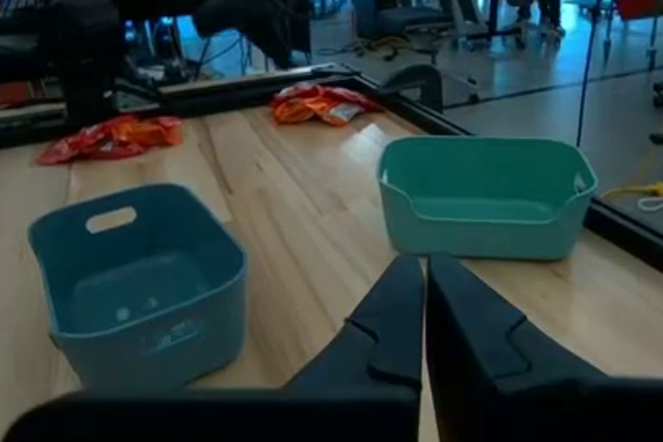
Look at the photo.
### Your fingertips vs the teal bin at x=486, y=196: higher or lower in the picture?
lower

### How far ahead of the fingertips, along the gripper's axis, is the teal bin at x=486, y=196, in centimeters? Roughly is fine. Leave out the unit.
33

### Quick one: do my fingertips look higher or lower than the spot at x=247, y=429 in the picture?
higher

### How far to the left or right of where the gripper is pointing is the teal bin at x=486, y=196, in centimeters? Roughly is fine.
right by 10

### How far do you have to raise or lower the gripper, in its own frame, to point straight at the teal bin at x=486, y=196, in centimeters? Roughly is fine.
down by 11

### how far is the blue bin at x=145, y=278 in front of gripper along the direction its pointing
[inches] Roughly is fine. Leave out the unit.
9

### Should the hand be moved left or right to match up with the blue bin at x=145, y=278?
left

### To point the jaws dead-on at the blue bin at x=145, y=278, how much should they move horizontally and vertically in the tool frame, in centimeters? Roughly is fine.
left by 16, then down by 14

